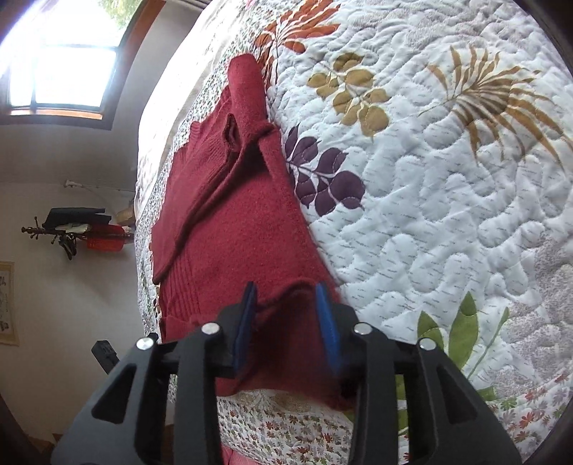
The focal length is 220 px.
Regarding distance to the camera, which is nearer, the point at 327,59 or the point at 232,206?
the point at 327,59

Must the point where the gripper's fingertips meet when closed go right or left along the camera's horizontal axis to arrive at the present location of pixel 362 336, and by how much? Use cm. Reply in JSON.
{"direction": "right", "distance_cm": 2.6}

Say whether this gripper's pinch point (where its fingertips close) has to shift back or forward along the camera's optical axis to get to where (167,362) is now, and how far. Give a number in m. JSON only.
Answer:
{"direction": "back", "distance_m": 0.068}

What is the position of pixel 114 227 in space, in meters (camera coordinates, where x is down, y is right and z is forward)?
(-0.080, -1.809, 1.790)

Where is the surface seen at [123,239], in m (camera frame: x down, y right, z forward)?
(0.045, -1.748, 1.877)

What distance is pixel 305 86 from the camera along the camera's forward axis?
0.16 metres

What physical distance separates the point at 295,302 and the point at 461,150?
15.2cm

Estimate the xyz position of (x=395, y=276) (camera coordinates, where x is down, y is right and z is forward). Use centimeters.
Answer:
(2.5, 6.5, 11.8)

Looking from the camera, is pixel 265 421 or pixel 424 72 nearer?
pixel 424 72

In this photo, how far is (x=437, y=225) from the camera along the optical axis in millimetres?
105

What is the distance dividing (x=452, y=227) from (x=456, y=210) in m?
0.01

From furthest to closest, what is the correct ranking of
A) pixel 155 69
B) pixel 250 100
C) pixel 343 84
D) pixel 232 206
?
1. pixel 155 69
2. pixel 232 206
3. pixel 250 100
4. pixel 343 84

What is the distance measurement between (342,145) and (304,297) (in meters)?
0.11

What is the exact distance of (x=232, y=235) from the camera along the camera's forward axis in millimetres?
244

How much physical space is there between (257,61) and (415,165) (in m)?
0.28

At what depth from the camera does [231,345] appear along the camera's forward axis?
72mm

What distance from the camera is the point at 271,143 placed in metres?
0.18

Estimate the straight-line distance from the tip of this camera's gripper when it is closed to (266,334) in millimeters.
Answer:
60

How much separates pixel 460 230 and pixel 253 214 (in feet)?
0.59

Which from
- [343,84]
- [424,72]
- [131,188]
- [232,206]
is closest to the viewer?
[424,72]

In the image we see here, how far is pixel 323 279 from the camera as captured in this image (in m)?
0.14

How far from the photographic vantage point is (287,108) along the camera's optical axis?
178mm

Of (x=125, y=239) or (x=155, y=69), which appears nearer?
(x=155, y=69)

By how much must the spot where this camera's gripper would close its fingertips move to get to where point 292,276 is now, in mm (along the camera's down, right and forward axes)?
(-3, 3, 44)

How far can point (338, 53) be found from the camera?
0.14 meters

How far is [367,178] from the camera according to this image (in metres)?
0.13

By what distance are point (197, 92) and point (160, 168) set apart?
29.2 centimetres
